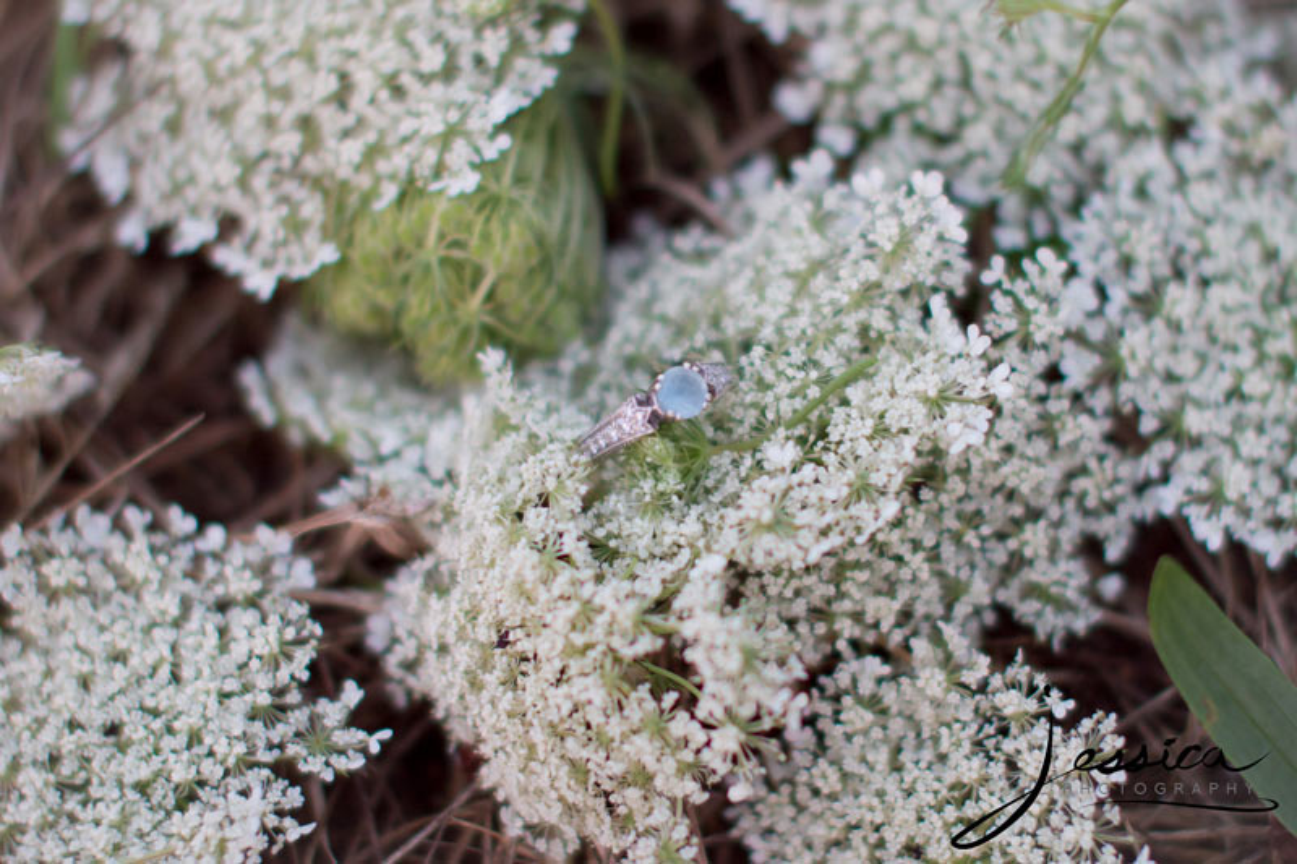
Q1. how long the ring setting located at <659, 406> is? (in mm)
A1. 19 mm

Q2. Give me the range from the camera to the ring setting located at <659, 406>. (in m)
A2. 0.144 m

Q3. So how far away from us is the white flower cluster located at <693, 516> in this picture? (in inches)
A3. 5.6 in

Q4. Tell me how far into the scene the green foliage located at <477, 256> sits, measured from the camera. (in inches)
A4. 6.5 in

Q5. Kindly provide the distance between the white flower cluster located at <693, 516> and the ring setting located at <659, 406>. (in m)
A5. 0.013 m

